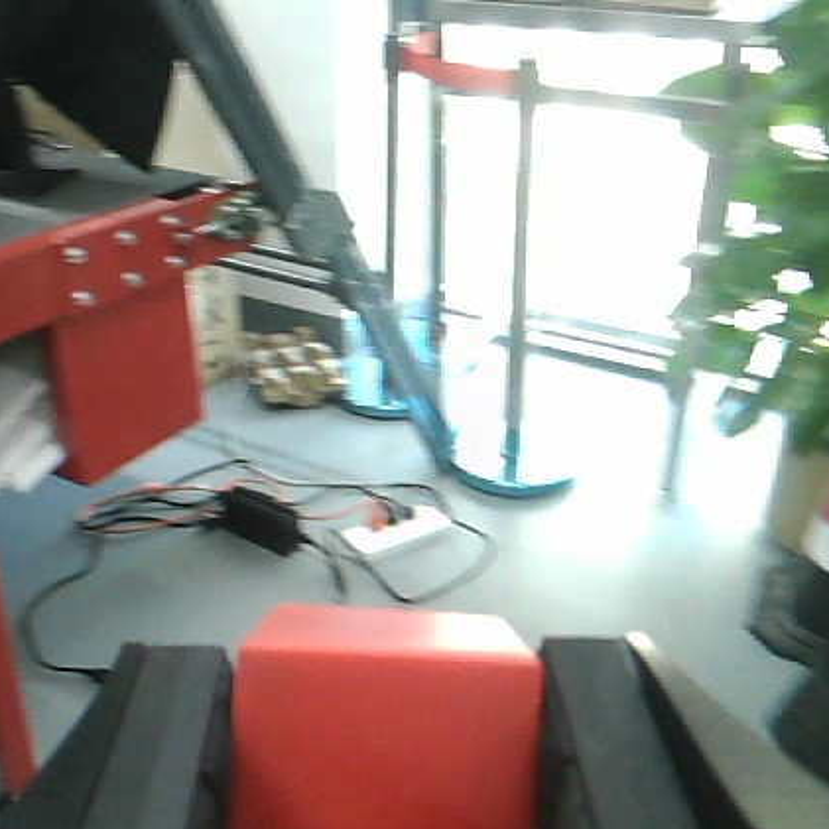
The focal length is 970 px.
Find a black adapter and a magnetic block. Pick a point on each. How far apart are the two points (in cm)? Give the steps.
Black adapter: pixel (256, 516), depth ≈ 197.7 cm
Magnetic block: pixel (386, 723), depth ≈ 9.8 cm
Offset in the image plane ≈ 27.6 cm
Depth offset = 197.7 − 9.8 = 187.9 cm
Distance = √(offset in the image plane² + depth offset²) = √(27.6² + 187.9²) = 189.9 cm
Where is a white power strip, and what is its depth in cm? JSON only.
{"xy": [404, 530], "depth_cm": 201.7}
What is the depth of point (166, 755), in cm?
8.9
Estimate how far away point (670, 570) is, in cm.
189.1
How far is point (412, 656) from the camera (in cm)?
9.8
